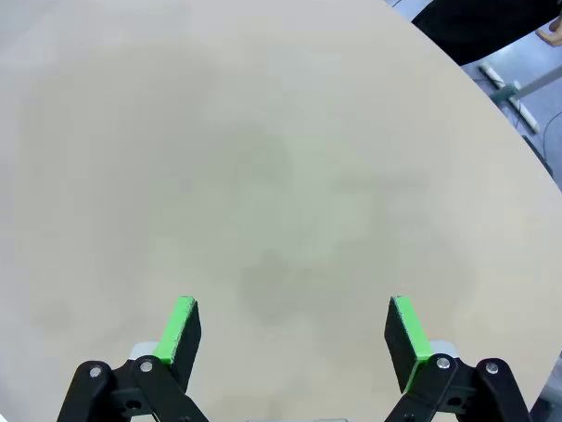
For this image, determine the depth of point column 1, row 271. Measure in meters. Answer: 0.220 meters
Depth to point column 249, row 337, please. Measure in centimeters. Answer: 25.1 centimeters
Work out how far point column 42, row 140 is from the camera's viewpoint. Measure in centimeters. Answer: 24.0 centimeters
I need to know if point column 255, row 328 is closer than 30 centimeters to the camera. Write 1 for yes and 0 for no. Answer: 1
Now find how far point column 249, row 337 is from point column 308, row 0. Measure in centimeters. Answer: 32.5 centimeters
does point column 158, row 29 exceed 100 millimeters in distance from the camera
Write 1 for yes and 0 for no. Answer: 1
